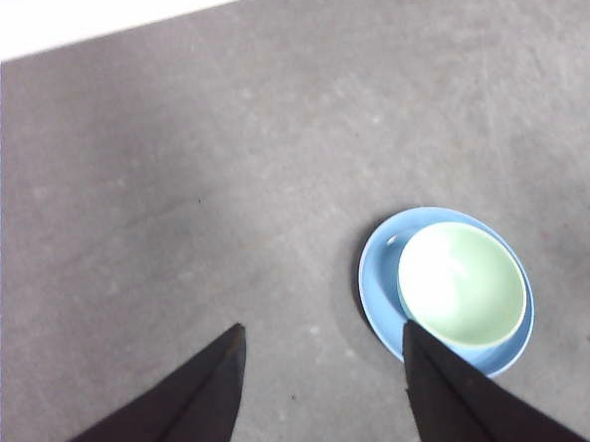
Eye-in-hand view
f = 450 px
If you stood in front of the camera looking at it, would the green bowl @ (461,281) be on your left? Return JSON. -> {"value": "yes"}
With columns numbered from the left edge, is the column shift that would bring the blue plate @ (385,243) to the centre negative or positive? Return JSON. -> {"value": "negative"}
